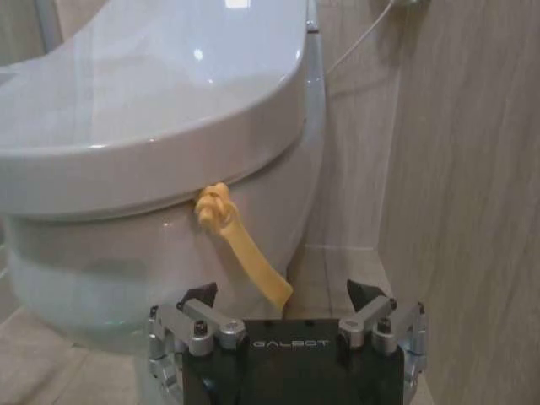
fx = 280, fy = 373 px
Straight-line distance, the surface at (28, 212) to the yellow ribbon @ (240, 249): 6.0 inches.
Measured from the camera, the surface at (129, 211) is 7.8 inches away.
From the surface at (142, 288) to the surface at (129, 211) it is 1.9 inches.
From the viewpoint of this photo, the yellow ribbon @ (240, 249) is 8.9 inches away.
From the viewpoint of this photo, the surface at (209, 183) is 8.8 inches away.
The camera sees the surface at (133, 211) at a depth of 7.8 inches.
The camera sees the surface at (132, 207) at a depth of 7.8 inches.
